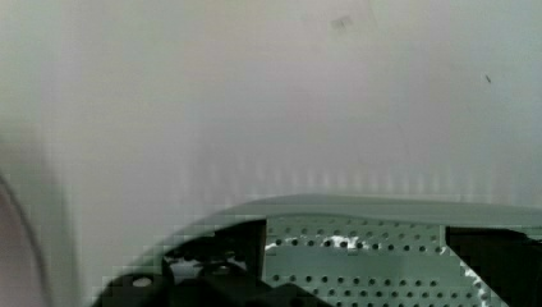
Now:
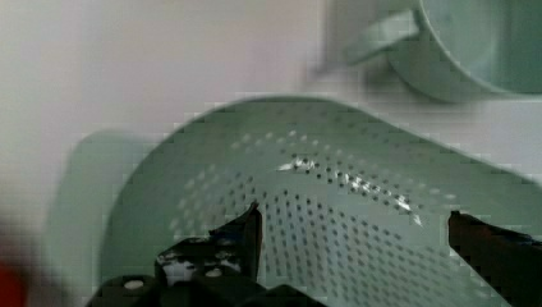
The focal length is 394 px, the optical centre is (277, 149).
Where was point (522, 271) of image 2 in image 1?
on the gripper
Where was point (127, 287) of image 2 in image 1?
on the gripper
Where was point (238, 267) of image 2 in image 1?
on the gripper
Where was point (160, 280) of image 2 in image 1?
on the gripper
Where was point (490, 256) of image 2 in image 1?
on the gripper
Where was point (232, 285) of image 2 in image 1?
on the gripper
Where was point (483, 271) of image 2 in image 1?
on the gripper
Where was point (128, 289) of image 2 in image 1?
on the gripper
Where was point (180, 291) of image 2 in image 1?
on the gripper
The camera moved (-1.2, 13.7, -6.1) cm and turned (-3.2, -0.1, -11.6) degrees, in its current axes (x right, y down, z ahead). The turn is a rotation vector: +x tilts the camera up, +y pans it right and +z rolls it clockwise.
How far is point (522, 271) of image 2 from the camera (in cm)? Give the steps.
Same point in image 1: it moves with the camera, so can't triangulate
Depth by eye: about 12.2 cm
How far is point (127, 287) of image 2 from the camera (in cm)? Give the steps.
Same point in image 1: it moves with the camera, so can't triangulate
Depth by eye: about 9.6 cm
